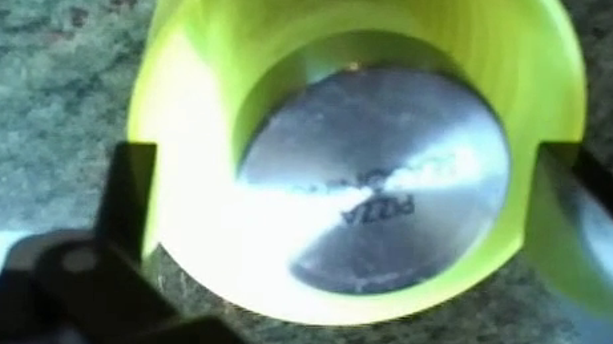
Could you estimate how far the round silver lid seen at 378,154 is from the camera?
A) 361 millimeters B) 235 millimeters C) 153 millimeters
C
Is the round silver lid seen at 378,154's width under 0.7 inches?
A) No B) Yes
A
